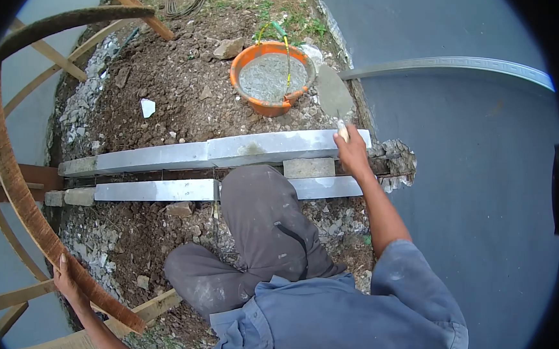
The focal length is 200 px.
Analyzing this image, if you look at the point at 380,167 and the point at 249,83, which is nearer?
the point at 249,83

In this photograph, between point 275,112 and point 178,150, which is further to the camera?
point 275,112

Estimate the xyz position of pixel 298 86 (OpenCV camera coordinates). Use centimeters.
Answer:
(7.0, -30.7, 64.6)

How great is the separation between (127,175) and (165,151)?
41.8 centimetres

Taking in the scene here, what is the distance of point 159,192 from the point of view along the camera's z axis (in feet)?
2.05

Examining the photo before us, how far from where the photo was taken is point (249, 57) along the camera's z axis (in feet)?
2.07

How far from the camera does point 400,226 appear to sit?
361 millimetres

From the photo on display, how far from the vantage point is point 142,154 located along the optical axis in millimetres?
669

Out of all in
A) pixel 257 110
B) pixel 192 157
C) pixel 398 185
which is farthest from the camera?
pixel 257 110

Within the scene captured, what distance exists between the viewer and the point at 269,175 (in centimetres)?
47.8

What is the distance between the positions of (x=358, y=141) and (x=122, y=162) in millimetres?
885

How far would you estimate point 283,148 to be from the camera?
0.67m

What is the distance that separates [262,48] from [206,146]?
0.42m

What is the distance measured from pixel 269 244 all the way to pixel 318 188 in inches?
13.18

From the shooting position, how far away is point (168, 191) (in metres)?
0.63

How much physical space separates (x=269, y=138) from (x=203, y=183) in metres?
0.28

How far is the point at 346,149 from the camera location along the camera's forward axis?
17.71 inches

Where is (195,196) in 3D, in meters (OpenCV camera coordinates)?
(-0.290, 0.073, 0.643)

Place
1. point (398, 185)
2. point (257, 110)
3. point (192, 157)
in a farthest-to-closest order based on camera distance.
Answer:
point (257, 110), point (192, 157), point (398, 185)

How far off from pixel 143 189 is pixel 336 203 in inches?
31.19

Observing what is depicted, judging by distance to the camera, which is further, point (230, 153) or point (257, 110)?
point (257, 110)

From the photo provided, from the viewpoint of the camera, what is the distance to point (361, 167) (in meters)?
0.43

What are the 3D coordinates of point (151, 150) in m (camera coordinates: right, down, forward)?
(-0.514, -0.105, 0.678)
